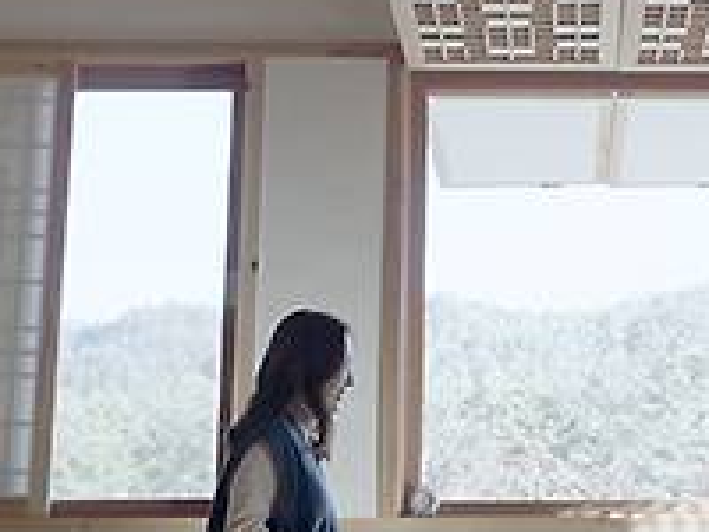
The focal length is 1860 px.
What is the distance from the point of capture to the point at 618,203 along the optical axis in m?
6.78

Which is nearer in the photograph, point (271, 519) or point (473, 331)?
point (271, 519)

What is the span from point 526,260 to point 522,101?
583 mm

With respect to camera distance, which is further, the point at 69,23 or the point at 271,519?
the point at 69,23

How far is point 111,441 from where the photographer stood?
657cm

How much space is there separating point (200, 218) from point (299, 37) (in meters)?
0.73

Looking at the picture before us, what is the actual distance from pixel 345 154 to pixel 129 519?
142 cm

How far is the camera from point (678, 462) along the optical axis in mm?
6453

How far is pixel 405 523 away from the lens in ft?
20.6

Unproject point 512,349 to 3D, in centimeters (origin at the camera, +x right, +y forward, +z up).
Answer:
(56, 660, -30)

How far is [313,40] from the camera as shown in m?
6.65

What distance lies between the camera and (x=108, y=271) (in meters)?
6.69

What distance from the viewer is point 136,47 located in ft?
22.1

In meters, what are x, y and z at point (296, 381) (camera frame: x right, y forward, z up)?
(-0.14, 4.78, -0.29)

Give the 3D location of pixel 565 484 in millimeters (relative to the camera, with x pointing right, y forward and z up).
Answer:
(729, 6444, -755)

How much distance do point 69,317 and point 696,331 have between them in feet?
7.19

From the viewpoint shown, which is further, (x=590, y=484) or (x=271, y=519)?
(x=590, y=484)

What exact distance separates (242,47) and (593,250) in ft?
4.76

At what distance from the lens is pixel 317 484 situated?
4843 millimetres

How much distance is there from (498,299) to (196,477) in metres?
1.19

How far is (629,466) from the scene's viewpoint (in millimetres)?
6496
